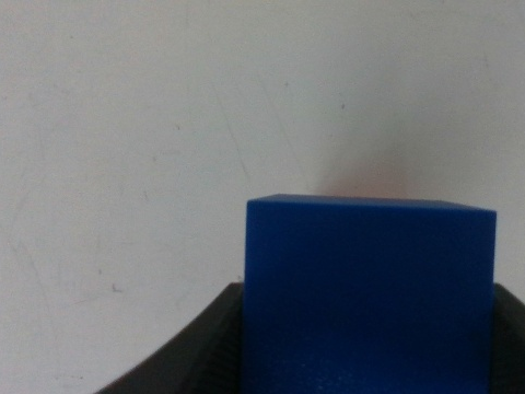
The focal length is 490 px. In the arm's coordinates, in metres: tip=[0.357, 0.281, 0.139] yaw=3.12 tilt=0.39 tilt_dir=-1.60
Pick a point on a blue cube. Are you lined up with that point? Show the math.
Blue cube: at (370, 290)
Spot straight below the gripper: (354, 333)
Gap right in the picture: about 0.003 m
Gap up in the picture: about 0.012 m
Picture right, in the arm's axes = (cos(yaw), sin(yaw)) = (cos(3.12), sin(3.12)) = (-1.000, 0.022)
Picture up, in the arm's axes = (-sin(yaw), cos(yaw)) = (-0.022, -1.000)
Move = gap right * picture right + gap up * picture up = 0.003 * (-1.000, 0.022) + 0.012 * (-0.022, -1.000) = (-0.003, -0.012) m
Target = tip + move = (0.357, 0.281) + (-0.003, -0.012) = (0.354, 0.269) m
Distance to move = sqrt((-0.003)^2 + (-0.012)^2) = 0.012 m
Lined up (within 0.02 m)? 0.012 < 0.02, so yes
